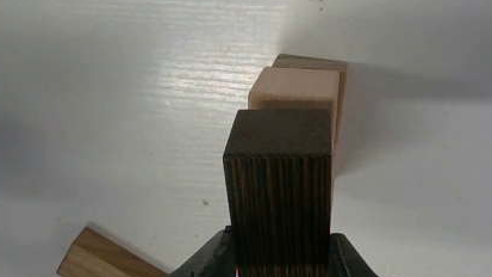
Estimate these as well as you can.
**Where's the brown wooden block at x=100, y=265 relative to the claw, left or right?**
Left

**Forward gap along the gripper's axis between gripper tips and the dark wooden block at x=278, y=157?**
Approximately 0.2 inches

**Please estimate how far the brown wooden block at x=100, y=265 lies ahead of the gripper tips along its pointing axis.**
Approximately 1.8 inches

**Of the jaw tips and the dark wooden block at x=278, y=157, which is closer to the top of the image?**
The dark wooden block at x=278, y=157

